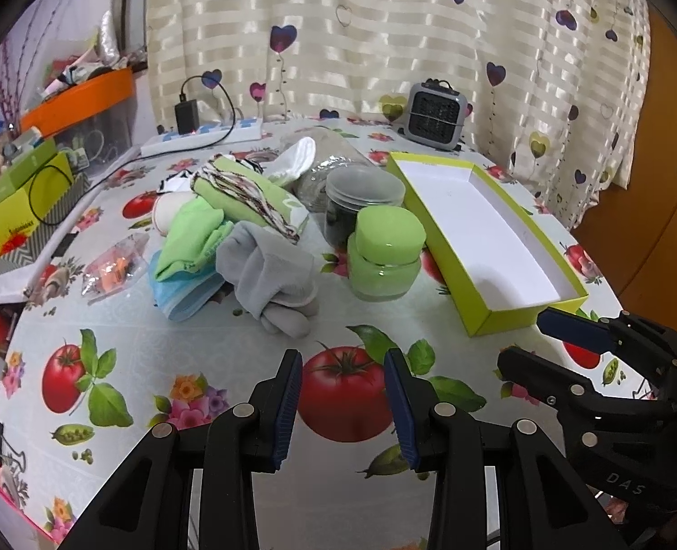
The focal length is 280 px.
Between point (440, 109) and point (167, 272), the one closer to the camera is point (167, 272).
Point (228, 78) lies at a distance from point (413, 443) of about 675 mm.
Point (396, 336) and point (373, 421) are 67 mm apart.
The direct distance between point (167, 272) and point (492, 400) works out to 250 mm.
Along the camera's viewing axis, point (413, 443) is 67 mm out.
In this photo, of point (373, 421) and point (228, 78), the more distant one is point (228, 78).
